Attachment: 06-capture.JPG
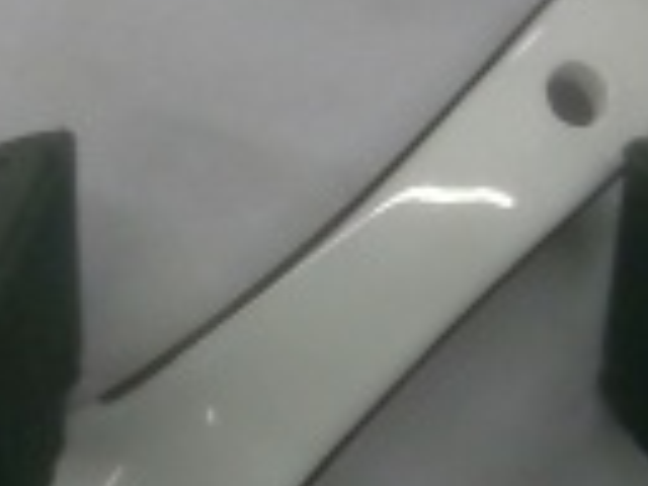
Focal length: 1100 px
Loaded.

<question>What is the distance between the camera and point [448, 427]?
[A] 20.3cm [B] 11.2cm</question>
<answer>B</answer>
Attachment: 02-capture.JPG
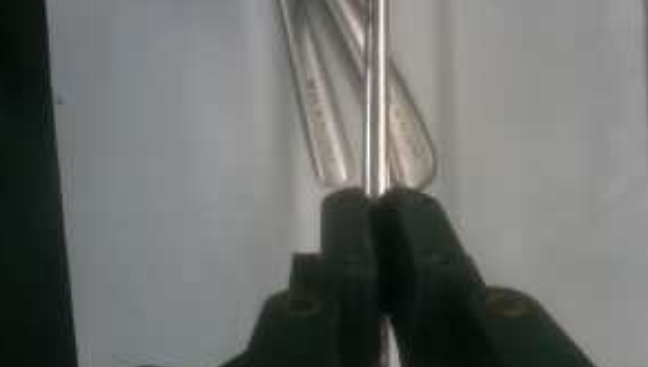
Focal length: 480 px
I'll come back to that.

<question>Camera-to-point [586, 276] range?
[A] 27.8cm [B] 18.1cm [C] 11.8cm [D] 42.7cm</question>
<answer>B</answer>
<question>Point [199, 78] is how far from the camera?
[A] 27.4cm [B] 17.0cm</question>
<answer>B</answer>
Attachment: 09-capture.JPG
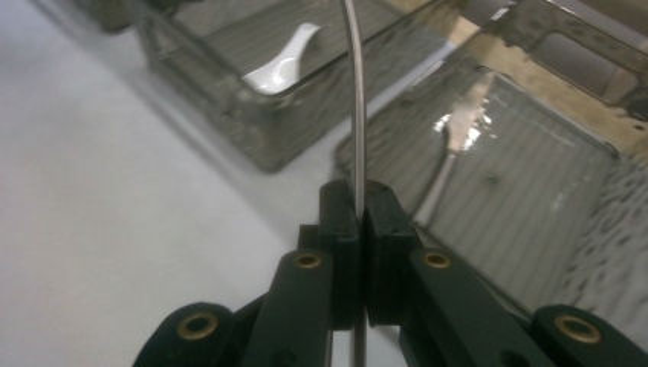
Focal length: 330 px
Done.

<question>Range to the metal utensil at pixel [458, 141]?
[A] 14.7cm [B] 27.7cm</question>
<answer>B</answer>
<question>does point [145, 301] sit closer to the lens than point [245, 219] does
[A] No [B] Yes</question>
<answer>B</answer>
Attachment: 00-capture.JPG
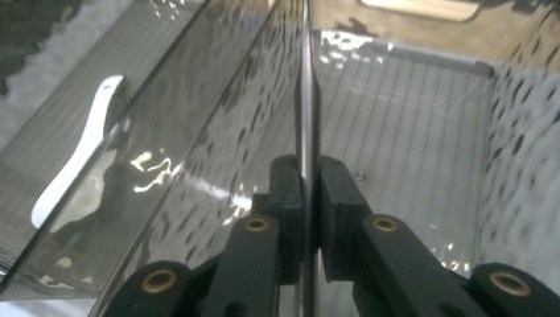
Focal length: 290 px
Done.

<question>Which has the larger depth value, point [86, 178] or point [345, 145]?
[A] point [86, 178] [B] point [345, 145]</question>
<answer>B</answer>
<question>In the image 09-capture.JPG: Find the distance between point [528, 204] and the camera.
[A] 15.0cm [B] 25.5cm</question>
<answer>B</answer>
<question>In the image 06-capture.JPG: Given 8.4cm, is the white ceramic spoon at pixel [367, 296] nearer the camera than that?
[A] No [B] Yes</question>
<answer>A</answer>
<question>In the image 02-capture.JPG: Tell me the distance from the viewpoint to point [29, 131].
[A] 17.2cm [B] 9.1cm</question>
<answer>A</answer>
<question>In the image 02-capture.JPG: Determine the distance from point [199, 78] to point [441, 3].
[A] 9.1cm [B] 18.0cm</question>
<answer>A</answer>
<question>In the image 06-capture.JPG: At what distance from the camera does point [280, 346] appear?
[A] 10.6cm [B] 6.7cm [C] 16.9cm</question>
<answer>A</answer>
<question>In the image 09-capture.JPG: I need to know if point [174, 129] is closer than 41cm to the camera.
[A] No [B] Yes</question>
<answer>B</answer>
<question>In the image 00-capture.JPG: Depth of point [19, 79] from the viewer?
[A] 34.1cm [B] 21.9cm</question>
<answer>B</answer>
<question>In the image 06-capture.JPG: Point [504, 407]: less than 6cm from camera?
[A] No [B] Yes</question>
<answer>A</answer>
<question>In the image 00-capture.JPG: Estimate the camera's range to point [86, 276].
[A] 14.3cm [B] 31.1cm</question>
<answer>A</answer>
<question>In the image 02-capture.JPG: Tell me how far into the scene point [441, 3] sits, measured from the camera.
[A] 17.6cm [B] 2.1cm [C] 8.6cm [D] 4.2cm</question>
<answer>A</answer>
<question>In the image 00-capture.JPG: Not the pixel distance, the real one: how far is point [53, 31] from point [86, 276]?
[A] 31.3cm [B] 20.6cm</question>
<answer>B</answer>
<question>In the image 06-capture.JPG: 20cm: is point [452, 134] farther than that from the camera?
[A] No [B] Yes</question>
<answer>A</answer>
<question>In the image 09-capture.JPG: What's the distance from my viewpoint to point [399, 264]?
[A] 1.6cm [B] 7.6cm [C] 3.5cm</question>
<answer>B</answer>
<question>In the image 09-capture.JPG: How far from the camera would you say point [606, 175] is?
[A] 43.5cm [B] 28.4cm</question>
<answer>B</answer>
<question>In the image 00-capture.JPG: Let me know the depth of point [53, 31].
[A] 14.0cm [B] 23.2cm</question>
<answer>B</answer>
